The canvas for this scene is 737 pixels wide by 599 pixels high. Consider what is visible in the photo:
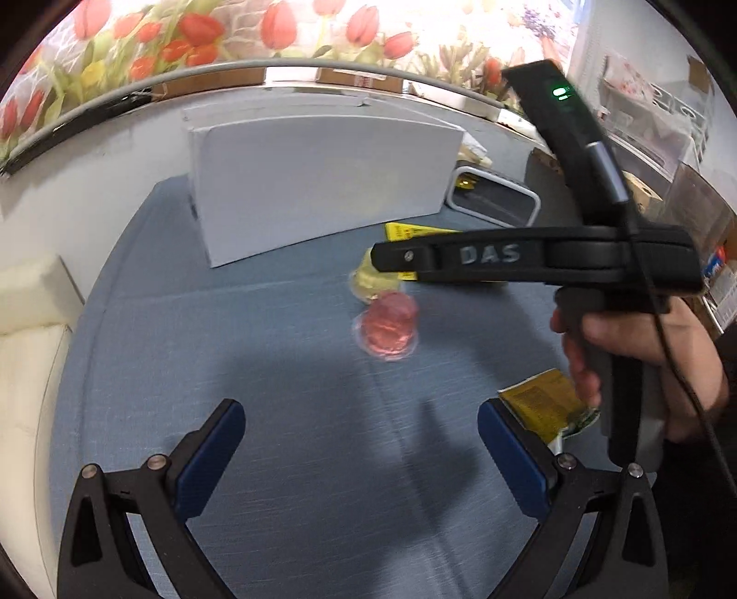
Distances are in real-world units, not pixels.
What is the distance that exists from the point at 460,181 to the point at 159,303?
37.8cm

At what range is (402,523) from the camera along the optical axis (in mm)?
119

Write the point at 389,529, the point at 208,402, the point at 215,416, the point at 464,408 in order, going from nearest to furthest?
the point at 215,416
the point at 389,529
the point at 208,402
the point at 464,408

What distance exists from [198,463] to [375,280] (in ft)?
0.564

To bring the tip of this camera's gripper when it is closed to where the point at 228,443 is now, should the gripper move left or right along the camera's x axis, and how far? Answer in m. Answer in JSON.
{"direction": "left", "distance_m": 0.049}

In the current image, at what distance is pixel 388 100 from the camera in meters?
0.422

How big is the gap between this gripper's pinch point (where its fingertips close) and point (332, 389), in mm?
41

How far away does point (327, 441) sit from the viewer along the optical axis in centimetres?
14.4

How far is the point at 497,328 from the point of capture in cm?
22.4

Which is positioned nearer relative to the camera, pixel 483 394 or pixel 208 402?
pixel 208 402

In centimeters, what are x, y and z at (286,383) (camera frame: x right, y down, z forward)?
(-4.6, 3.9, 16.2)

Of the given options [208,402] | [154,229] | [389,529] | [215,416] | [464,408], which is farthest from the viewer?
[154,229]

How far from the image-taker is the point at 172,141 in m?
0.352

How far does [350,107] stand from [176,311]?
38.9cm

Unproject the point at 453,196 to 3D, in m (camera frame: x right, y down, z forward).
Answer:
(0.127, -0.172, 0.358)

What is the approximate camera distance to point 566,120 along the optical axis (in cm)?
6.7

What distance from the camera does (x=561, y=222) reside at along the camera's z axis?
799 millimetres

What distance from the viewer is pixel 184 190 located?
311 mm

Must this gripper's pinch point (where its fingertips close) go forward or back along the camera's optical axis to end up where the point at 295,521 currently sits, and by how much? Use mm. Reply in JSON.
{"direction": "back", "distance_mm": 19}

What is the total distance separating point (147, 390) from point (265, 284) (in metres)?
0.121

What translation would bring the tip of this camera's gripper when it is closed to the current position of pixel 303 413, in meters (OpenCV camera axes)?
(-0.034, 0.019, 0.022)

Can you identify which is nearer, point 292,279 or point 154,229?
point 292,279

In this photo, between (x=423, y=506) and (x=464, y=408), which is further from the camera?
(x=464, y=408)

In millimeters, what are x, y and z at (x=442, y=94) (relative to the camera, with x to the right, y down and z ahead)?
(198, -562, 525)

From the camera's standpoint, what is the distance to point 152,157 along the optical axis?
354 millimetres

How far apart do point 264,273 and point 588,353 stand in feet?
0.754

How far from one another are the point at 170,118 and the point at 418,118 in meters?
0.425
